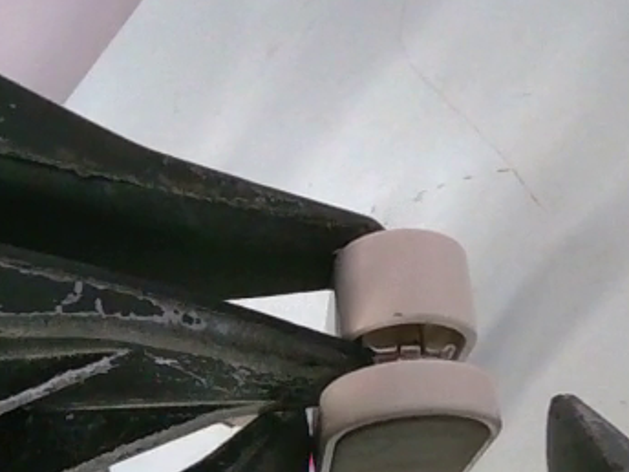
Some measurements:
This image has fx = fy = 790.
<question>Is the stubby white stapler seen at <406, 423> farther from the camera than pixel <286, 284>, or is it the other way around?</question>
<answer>pixel <286, 284></answer>
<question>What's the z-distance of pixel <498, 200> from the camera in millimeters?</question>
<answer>approximately 356 mm</answer>
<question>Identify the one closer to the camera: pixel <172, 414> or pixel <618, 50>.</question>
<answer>pixel <172, 414></answer>
